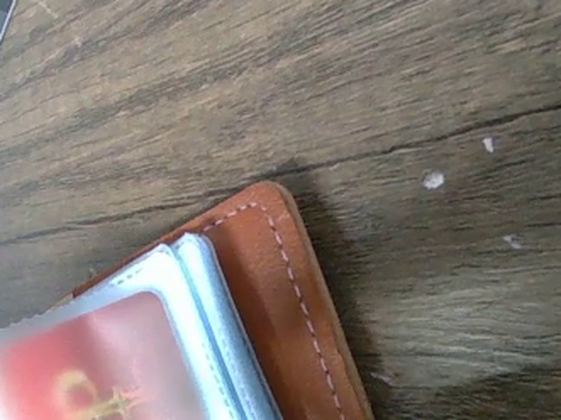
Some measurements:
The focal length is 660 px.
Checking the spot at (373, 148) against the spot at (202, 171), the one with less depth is the spot at (373, 148).
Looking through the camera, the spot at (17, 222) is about 165 mm away.
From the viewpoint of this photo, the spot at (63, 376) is 115 mm away.
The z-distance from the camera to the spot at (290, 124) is 111 mm.
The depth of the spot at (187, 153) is 126 mm.
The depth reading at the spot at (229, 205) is 110 mm.
